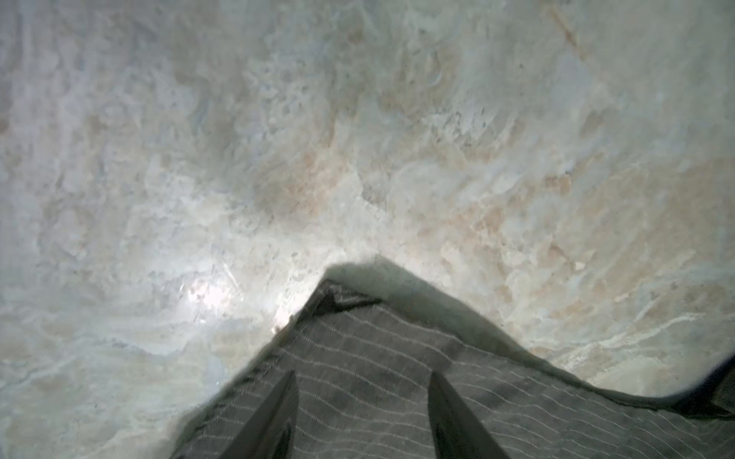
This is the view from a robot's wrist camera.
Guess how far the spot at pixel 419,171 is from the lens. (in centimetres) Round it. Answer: About 12 cm from the camera.
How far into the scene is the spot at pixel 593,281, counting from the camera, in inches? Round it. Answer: It's 7 in away.
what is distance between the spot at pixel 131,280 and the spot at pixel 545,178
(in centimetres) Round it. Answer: About 20 cm apart.
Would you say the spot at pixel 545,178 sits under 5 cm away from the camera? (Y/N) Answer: N
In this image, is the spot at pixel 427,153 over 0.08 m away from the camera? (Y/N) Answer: Y
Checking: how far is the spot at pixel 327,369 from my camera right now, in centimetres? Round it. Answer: Roughly 15 cm from the viewpoint.
